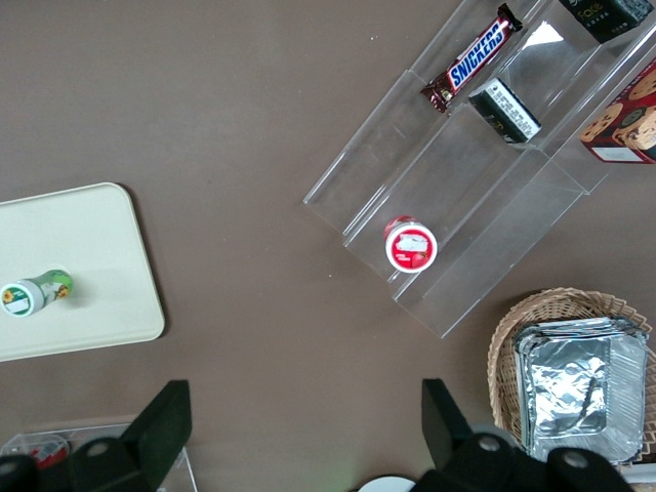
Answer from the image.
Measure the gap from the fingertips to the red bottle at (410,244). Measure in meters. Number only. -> 0.295
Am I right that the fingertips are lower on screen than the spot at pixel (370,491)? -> no
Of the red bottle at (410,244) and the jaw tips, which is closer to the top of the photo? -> the red bottle at (410,244)
